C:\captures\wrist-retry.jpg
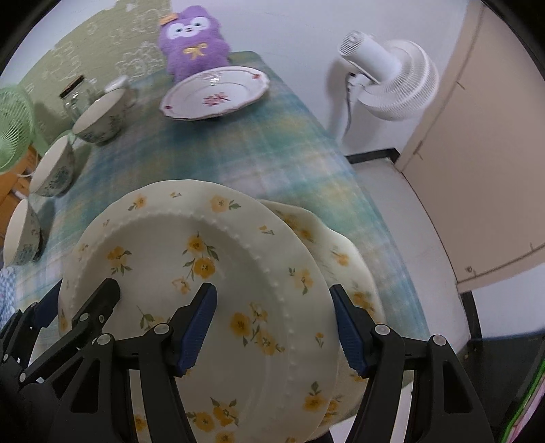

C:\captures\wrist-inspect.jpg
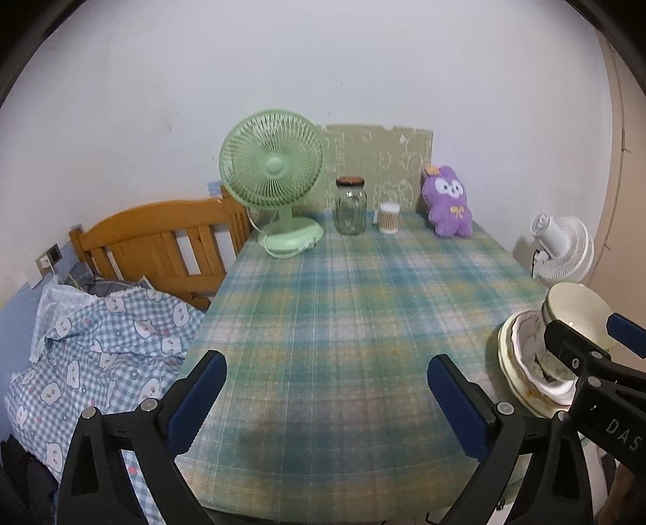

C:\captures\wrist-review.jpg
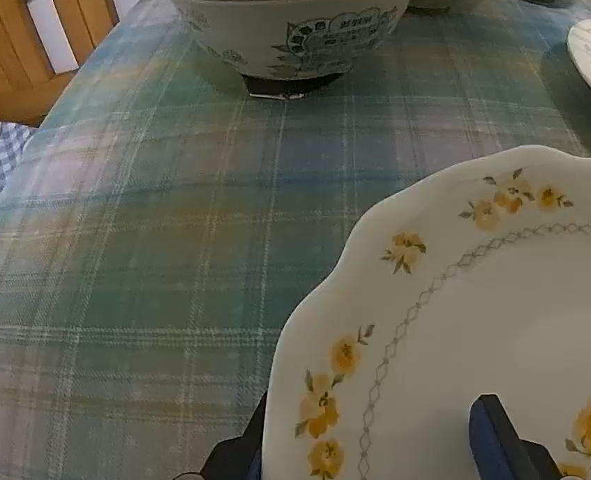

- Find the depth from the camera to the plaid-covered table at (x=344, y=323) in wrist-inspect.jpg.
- 37.7cm
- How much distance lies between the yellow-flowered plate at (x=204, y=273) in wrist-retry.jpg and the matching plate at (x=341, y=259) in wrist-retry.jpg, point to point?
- 9.8cm
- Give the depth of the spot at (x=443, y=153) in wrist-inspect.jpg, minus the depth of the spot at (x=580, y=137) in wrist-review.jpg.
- 42.4cm
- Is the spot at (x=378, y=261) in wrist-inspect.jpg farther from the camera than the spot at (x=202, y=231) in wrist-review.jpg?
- yes
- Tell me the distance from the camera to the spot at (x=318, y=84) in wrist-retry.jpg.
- 57.1cm
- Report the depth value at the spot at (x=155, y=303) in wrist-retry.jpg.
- 12.4cm
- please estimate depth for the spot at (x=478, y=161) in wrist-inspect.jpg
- 61.2cm
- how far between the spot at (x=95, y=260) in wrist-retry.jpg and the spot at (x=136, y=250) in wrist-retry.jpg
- 3.6cm
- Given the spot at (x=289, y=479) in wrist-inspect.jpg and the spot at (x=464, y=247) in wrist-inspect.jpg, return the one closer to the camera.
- the spot at (x=289, y=479) in wrist-inspect.jpg
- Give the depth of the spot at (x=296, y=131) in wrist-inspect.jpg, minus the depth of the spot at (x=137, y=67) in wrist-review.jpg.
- 14.9cm
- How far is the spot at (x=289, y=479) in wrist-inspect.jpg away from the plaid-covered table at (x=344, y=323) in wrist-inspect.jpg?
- 24.0cm
